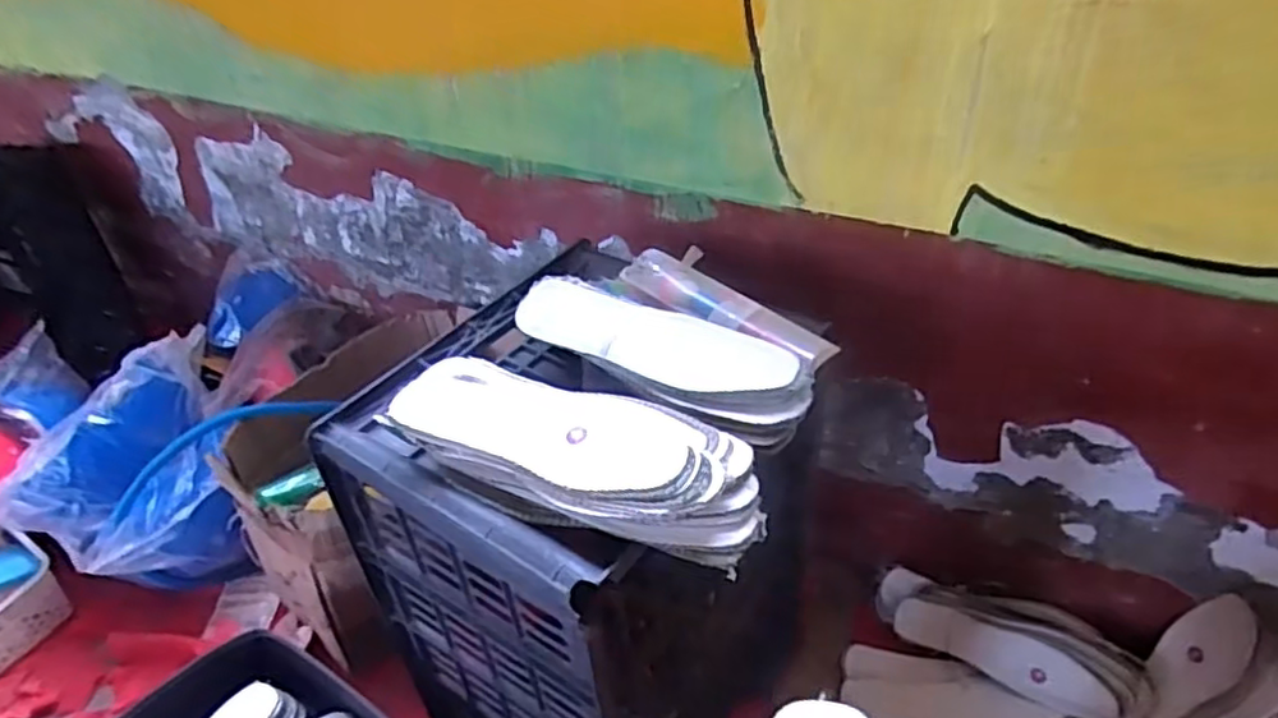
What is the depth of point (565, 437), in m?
0.54
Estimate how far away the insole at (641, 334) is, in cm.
60.0
